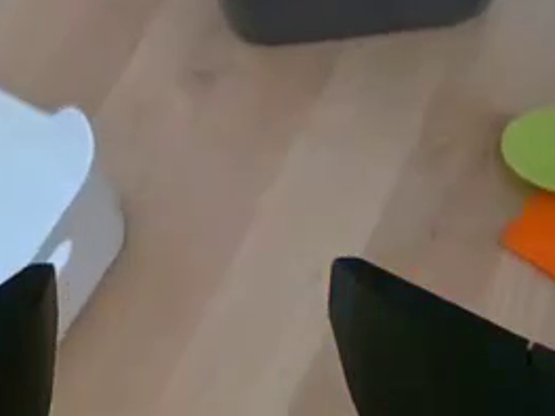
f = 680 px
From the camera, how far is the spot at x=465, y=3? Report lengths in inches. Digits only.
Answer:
12.2
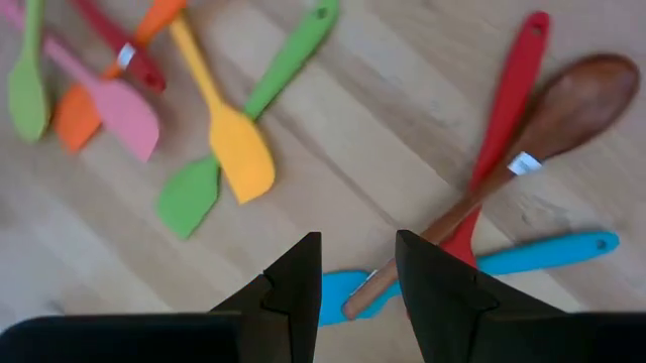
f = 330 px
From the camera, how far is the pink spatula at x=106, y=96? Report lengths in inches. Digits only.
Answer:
9.3
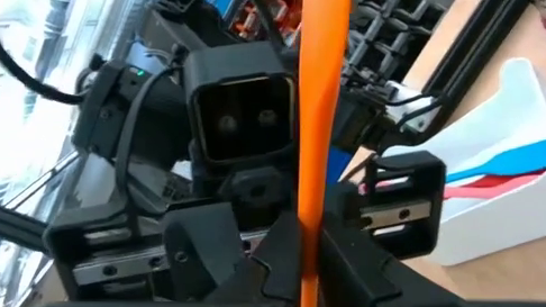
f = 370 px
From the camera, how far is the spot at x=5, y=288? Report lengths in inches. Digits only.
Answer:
180.5
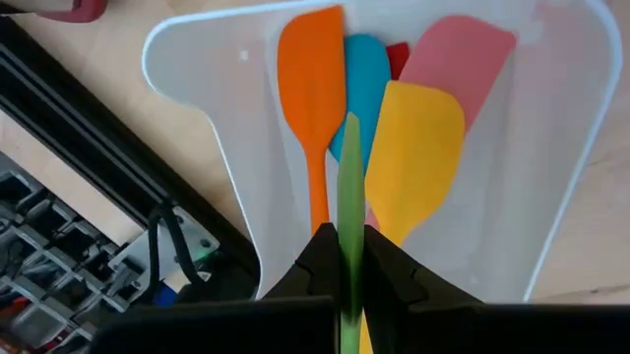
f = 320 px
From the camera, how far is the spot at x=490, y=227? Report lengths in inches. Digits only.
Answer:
7.5
